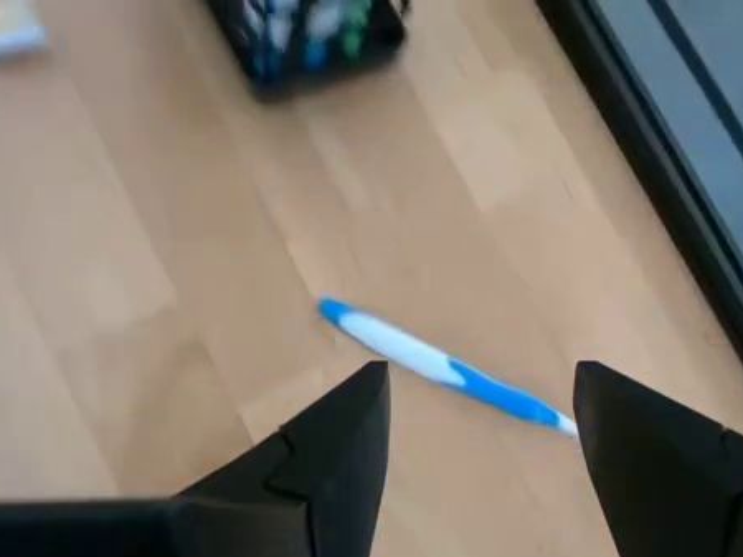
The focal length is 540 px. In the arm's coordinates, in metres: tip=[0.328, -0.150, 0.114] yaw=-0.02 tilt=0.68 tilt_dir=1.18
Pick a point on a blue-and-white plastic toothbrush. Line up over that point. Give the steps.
Blue-and-white plastic toothbrush: pixel (372, 331)
Where the gripper would land: (377, 413)
Gap right in the picture ~ -0.006 m
Gap up in the picture ~ 0.033 m
Picture right, in the arm's axes = (cos(yaw), sin(yaw)) = (cos(-0.02), sin(-0.02)) = (1.000, -0.020)
Picture up, in the arm's axes = (-sin(yaw), cos(yaw)) = (0.020, 1.000)
Move = gap right * picture right + gap up * picture up = -0.006 * (1.000, -0.020) + 0.033 * (0.020, 1.000) = (-0.005, 0.033) m
Target = tip + move = (0.328, -0.150) + (-0.005, 0.033) = (0.323, -0.117) m
Distance to move = sqrt((-0.005)**2 + 0.033**2) = 0.033 m
Lined up already (within 0.02 m)? 0.033 >= 0.02, so no
